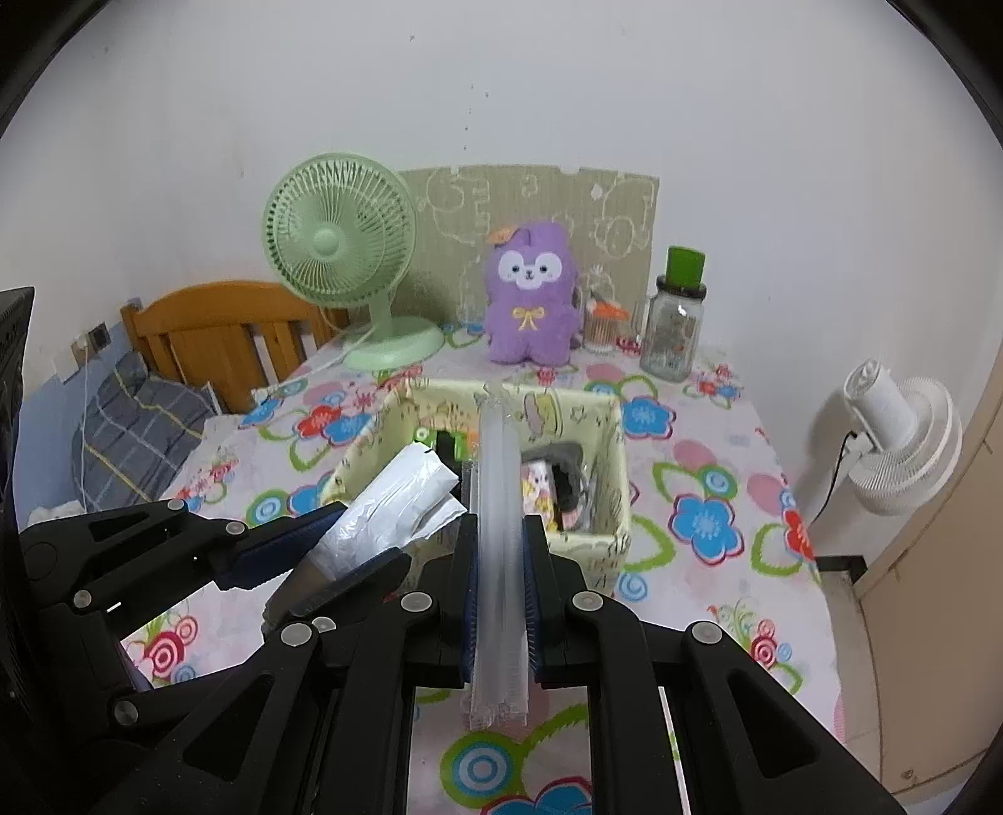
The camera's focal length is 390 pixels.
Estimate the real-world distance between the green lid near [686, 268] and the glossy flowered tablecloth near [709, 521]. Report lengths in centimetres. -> 31.5 centimetres.
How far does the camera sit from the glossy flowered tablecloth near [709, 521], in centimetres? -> 32.0 centimetres.
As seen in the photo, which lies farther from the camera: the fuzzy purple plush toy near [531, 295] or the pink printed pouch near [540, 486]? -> The fuzzy purple plush toy.
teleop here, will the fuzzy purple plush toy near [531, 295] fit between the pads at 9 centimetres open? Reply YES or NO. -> NO.
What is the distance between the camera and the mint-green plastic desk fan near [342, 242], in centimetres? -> 39.6 centimetres.
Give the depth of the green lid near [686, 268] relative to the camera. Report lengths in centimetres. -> 42.4 centimetres.
